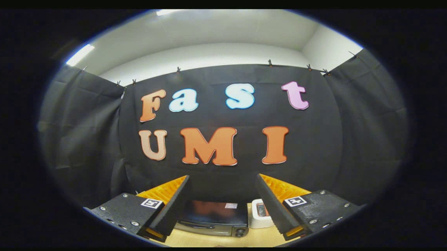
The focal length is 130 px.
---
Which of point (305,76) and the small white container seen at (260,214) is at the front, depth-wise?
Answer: The small white container seen at (260,214).
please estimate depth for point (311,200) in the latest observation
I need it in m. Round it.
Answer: 0.06 m.
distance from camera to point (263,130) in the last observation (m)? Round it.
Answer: 0.73 m.
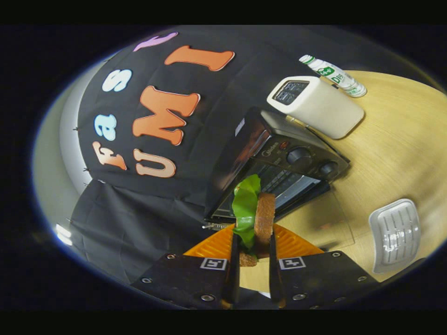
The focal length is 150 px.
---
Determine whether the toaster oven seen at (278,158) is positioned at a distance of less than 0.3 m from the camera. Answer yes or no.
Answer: Yes.
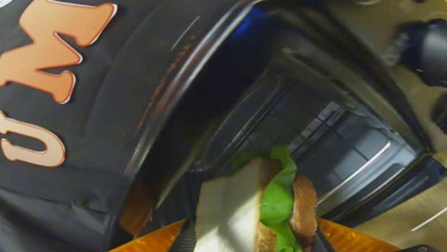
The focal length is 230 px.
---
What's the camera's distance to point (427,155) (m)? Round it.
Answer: 0.13 m.
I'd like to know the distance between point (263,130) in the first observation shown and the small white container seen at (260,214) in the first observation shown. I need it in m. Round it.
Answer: 0.56 m.
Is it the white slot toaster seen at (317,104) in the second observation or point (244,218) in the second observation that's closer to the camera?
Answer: Point (244,218) in the second observation.
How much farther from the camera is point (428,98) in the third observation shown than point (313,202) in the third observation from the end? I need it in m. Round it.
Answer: 0.02 m.
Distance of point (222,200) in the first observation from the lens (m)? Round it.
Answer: 0.67 m.
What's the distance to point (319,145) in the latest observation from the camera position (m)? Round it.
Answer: 0.22 m.
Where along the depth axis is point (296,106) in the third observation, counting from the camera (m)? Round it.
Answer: 0.26 m.
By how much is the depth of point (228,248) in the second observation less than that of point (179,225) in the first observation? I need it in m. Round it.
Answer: 0.33 m.
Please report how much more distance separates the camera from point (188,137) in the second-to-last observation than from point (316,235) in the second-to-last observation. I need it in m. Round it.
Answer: 0.46 m.
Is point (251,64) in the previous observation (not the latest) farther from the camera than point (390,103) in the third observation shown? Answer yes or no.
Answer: Yes.
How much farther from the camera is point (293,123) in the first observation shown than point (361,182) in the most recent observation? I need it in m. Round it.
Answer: 0.56 m.
